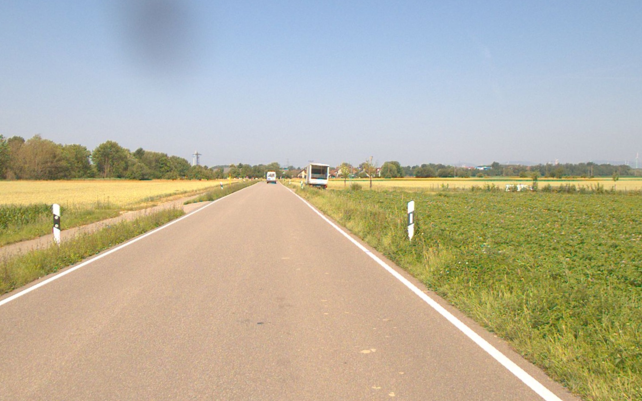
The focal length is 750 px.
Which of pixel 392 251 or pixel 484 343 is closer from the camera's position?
pixel 484 343

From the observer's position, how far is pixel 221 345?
6742 mm

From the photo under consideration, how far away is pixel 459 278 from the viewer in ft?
33.0

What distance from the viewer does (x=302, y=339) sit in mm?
7008

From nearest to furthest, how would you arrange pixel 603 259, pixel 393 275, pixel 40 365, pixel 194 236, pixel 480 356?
pixel 40 365, pixel 480 356, pixel 393 275, pixel 603 259, pixel 194 236

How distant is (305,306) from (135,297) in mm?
2363

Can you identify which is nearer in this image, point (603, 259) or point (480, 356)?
point (480, 356)

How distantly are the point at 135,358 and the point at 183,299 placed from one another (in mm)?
2873

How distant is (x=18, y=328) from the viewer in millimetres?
7927

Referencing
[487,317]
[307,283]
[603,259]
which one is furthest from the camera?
[603,259]

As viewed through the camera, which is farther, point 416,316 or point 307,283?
point 307,283

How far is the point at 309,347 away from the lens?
675cm

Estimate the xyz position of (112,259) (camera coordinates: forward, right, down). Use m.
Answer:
(14.40, -4.05, 1.09)

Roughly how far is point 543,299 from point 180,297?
4432mm

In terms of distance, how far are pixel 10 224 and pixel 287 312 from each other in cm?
2102

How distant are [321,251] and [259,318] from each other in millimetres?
7429

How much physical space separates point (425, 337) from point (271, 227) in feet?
50.1

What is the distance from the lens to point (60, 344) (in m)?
7.05

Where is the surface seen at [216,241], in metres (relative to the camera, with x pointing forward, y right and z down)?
(17.62, -2.49, 0.93)

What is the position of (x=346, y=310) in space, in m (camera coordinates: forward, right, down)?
(8.67, 0.29, 1.21)

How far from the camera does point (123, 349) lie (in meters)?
6.70

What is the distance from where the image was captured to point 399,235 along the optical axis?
50.7ft

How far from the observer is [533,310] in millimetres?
7543
